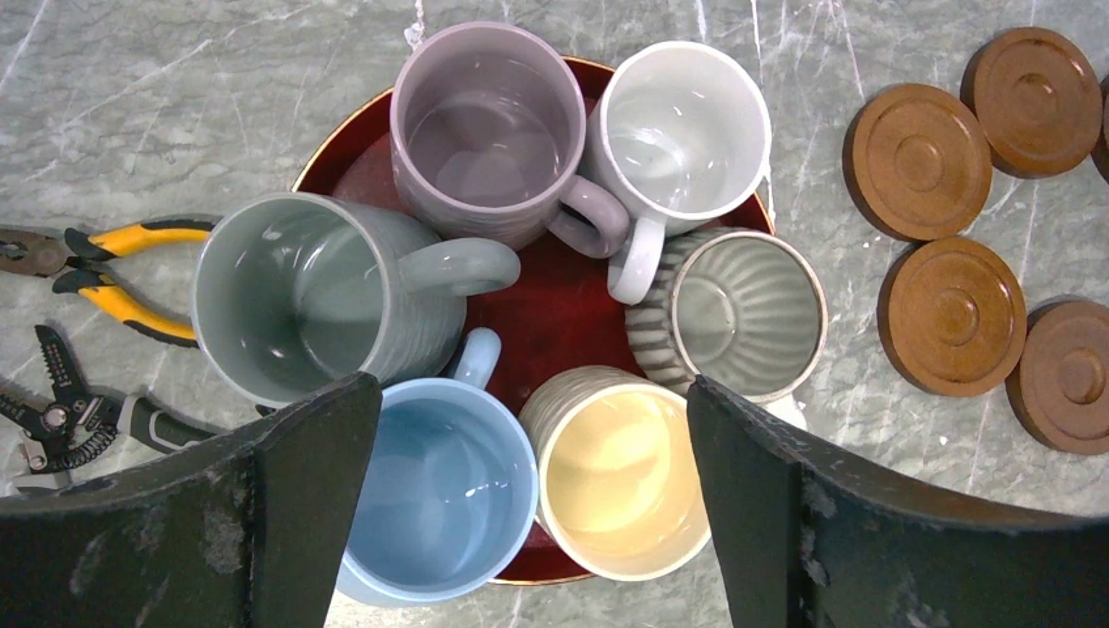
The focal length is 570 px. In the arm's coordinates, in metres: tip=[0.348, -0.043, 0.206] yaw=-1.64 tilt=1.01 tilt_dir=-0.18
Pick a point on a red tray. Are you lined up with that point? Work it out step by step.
Red tray: pixel (556, 317)
Spot straight below the gripper: (494, 382)
Offset right in the image: about 0.041 m
Offset up in the image: about 0.040 m
Image right, in the arm's axes = (cos(yaw), sin(yaw)) = (cos(-1.64), sin(-1.64)) = (-0.069, -0.998)
Image up, in the arm's axes = (-sin(yaw), cos(yaw)) = (0.998, -0.069)
Move = offset right * image right + offset up * image up = 0.041 * (-0.069, -0.998) + 0.040 * (0.998, -0.069) = (0.037, -0.044) m
New position = tip + move = (0.348, -0.043) + (0.037, -0.044) = (0.385, -0.087) m
Length of the move = sqrt(0.037^2 + (-0.044)^2) = 0.057 m
Lined up (within 0.02 m)? 0.057 >= 0.02, so no
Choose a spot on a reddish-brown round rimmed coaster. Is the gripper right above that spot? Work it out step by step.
Reddish-brown round rimmed coaster: pixel (952, 323)
Spot straight below the gripper: (494, 382)
Offset right in the image: about 0.319 m
Offset up in the image: about 0.043 m
Image right, in the arm's axes = (cos(yaw), sin(yaw)) = (cos(-1.64), sin(-1.64)) = (-0.069, -0.998)
Image up, in the arm's axes = (-sin(yaw), cos(yaw)) = (0.998, -0.069)
Move = offset right * image right + offset up * image up = 0.319 * (-0.069, -0.998) + 0.043 * (0.998, -0.069) = (0.021, -0.321) m
New position = tip + move = (0.348, -0.043) + (0.021, -0.321) = (0.369, -0.364) m
Length of the move = sqrt(0.021^2 + (-0.321)^2) = 0.322 m
Lined up (within 0.02 m)? 0.322 >= 0.02, so no
